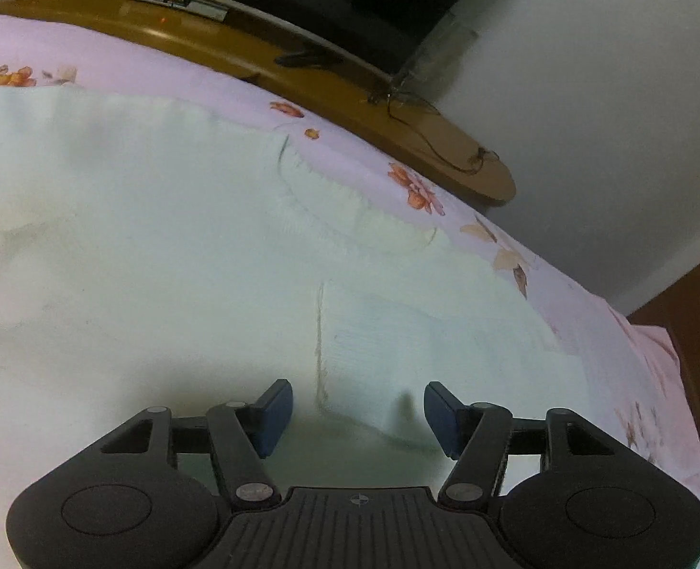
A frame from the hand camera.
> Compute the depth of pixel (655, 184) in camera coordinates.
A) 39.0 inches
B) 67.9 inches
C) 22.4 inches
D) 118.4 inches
A)
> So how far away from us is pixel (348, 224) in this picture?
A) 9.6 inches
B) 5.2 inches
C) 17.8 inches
A)
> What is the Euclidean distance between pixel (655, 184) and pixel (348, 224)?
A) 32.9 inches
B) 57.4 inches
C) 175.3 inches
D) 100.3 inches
B)
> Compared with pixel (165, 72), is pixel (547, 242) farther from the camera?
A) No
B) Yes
B)
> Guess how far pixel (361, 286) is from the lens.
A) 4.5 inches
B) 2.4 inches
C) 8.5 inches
C)
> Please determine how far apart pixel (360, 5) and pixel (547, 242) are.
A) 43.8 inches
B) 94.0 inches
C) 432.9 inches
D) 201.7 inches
A)
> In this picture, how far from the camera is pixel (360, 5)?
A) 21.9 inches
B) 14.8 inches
A)
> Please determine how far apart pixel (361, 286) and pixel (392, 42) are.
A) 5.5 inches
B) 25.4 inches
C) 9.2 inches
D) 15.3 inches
B)
